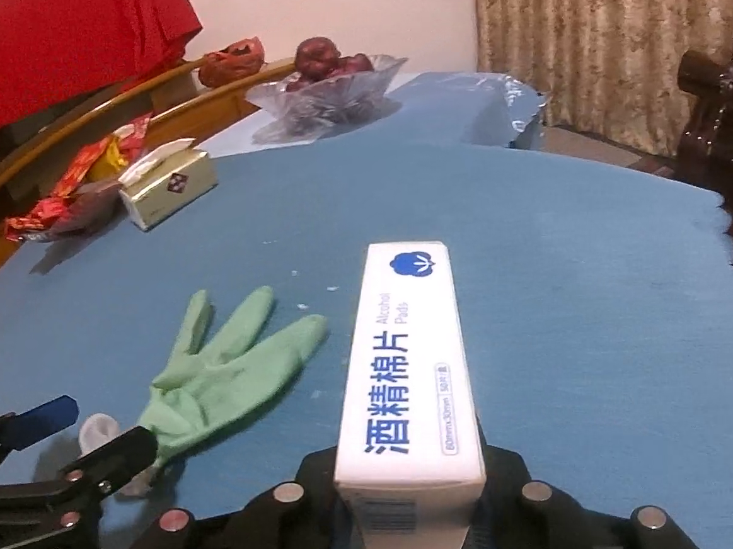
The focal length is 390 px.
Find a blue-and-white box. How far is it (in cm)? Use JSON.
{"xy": [409, 475], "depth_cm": 7.7}
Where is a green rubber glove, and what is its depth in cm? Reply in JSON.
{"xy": [206, 390], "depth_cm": 18.9}
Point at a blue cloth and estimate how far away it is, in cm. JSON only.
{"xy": [616, 358], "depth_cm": 18.4}
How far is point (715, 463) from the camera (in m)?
0.133
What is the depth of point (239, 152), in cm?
55.1
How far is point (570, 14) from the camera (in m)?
1.422
